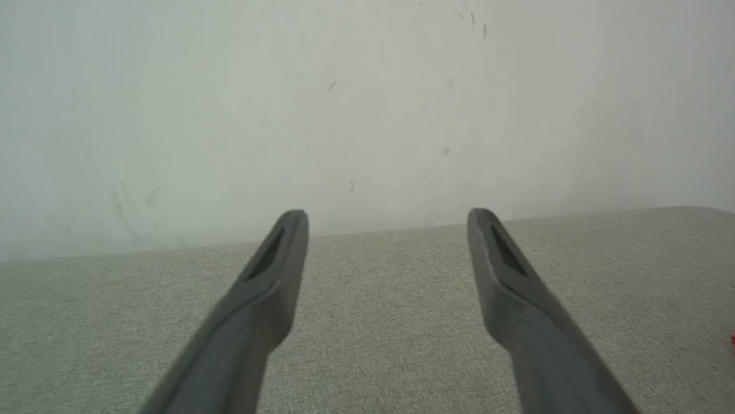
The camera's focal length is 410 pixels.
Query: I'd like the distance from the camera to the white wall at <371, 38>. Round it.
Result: 44 cm
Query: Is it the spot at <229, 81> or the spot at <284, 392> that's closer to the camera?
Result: the spot at <284, 392>
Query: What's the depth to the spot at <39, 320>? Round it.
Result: 30 cm
